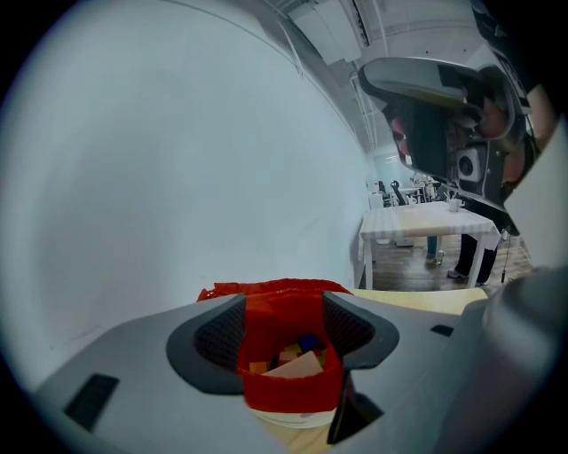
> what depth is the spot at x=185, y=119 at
20.4 centimeters
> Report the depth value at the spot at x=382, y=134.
358.0 centimeters
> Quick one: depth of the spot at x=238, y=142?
31.5 centimeters
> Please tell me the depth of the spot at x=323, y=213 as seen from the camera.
67.0 centimeters
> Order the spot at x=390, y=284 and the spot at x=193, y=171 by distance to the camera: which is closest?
The spot at x=193, y=171
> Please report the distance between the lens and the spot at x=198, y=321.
6.0 centimeters
